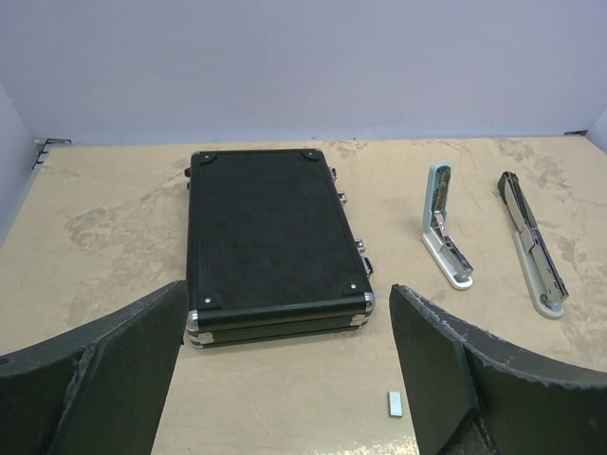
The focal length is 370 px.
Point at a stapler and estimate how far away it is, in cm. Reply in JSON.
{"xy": [453, 264], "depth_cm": 50.7}
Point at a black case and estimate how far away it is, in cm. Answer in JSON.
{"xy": [277, 267], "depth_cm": 42.1}
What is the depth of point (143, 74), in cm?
60.5
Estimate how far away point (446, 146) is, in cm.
75.1
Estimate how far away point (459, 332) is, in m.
0.094
